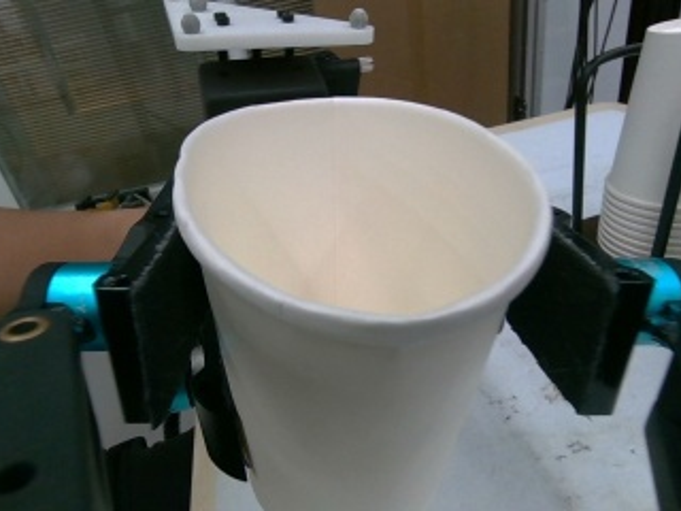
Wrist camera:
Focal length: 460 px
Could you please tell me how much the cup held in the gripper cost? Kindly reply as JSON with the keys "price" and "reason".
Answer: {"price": null, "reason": "The price can't be determined from the photo."}
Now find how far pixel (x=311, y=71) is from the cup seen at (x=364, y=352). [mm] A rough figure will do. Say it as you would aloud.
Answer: One hundred thirty-two millimetres.
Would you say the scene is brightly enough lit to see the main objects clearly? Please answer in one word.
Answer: Yes
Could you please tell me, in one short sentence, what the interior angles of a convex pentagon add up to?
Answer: The interior angles of a convex pentagon add up to 540 degrees.
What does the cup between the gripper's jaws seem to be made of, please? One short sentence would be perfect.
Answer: It seems to be made of paper.
